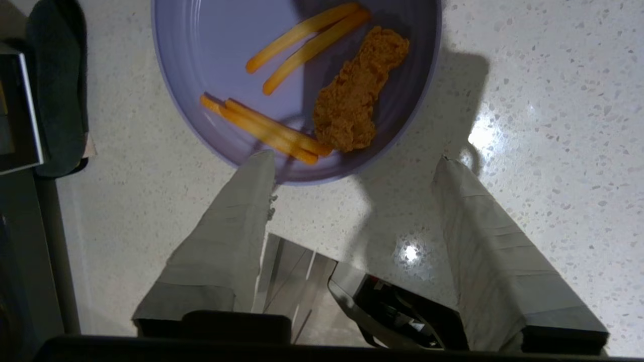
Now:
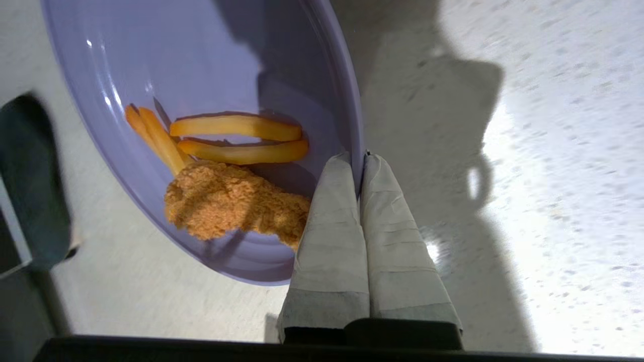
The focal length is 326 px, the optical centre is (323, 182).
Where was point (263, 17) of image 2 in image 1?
out of view
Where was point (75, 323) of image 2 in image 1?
[70, 244]
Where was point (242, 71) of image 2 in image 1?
out of view
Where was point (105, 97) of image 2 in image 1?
out of view
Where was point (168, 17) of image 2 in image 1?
out of view
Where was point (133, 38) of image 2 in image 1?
out of view
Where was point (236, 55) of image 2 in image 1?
out of view
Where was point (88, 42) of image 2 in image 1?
out of view
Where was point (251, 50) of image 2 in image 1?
out of view
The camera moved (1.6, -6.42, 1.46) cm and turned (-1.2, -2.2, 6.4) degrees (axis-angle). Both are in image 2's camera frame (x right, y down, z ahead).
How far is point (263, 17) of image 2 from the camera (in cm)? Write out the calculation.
Same point in image 1: out of view, so can't triangulate
Estimated depth: about 15.1 cm
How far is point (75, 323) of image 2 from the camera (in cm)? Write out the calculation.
Same point in image 1: (70, 244)
Lens distortion: small
Corrected for the turn = (70, 244) rotated by (1.2, 2.2, -6.4) degrees = (98, 262)
Disparity in y = 262 - 323 = -61 px
Pixels from centre = 262 - 182 = 80 px
Depth = (focal length * move down - pixels from centre * move ahead) / disparity = (326 * (-6.42) - 80 * 1.46) / (-61) = (-2092.92 - 116.8) / (-61) = -2209.72 / (-61) = 36.2 cm
